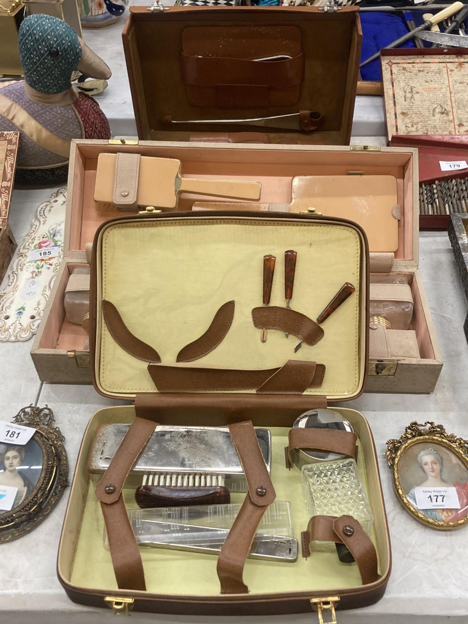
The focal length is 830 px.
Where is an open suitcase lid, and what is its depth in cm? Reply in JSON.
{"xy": [213, 307], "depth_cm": 81.5}
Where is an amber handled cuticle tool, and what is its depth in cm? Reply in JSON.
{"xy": [267, 285], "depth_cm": 80.9}
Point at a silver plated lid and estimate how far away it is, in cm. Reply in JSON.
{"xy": [319, 423], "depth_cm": 79.6}
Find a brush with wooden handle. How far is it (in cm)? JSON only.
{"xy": [159, 183], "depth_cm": 94.4}
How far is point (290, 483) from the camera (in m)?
0.811
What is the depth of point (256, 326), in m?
0.816
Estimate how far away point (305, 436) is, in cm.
78.8
